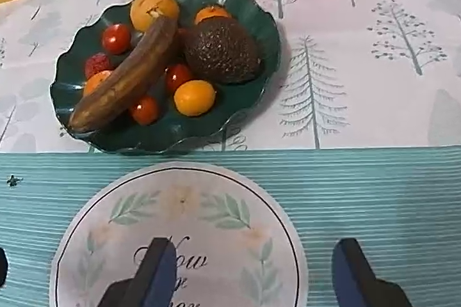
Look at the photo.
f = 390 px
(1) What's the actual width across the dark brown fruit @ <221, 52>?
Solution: Approximately 6.9 cm.
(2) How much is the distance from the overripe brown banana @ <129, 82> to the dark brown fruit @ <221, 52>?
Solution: Approximately 8.4 cm.
